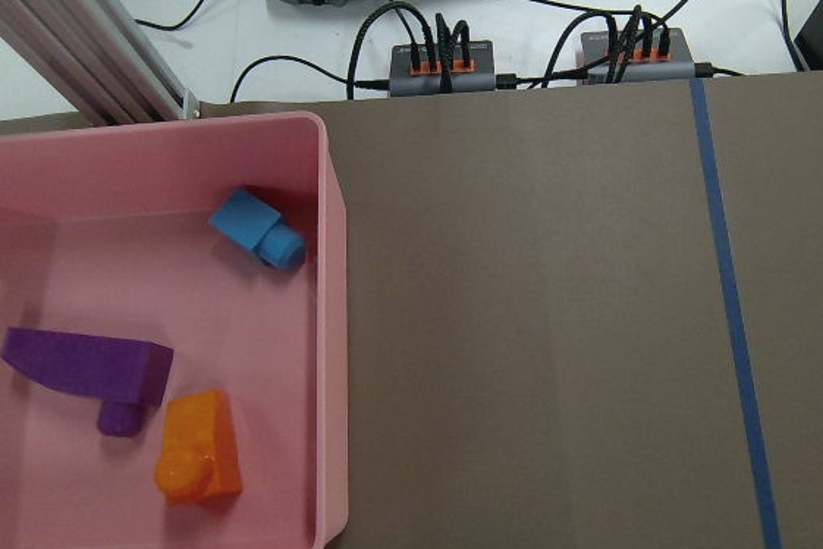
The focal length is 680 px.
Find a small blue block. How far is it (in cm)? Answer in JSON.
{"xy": [244, 219], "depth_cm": 44.2}
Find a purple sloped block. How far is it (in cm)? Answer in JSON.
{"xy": [118, 370], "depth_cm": 41.0}
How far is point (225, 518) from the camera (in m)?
0.412
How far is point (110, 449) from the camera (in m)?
0.429
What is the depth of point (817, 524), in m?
0.402
